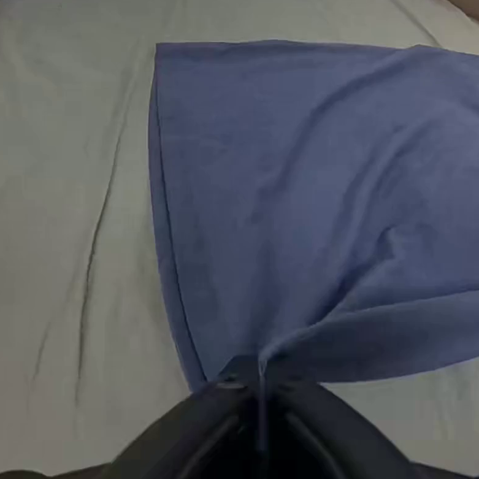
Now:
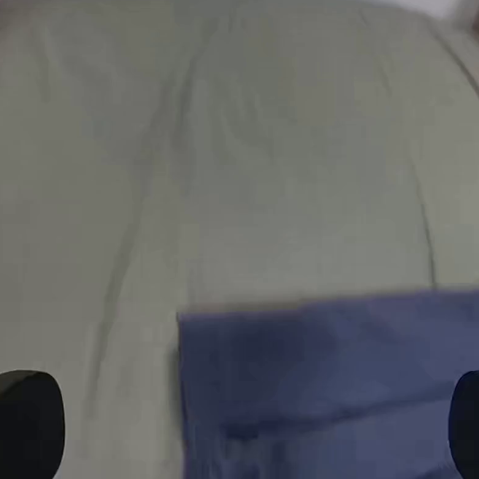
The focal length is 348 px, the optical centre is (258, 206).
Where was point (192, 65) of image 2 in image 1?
[149, 47]
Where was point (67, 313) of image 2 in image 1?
[53, 278]
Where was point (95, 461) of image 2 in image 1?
[93, 414]
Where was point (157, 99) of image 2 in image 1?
[119, 80]
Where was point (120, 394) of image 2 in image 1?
[110, 345]
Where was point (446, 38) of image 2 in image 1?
out of view
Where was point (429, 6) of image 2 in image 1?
out of view
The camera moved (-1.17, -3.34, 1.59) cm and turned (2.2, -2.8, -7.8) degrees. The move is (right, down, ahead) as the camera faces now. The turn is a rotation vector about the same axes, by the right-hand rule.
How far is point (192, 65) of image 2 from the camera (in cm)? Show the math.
Same point in image 1: (149, 47)
Lens distortion: too large to triangulate
Depth: about 43.6 cm
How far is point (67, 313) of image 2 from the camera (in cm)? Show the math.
Same point in image 1: (53, 278)
Lens distortion: too large to triangulate
Depth: about 21.6 cm
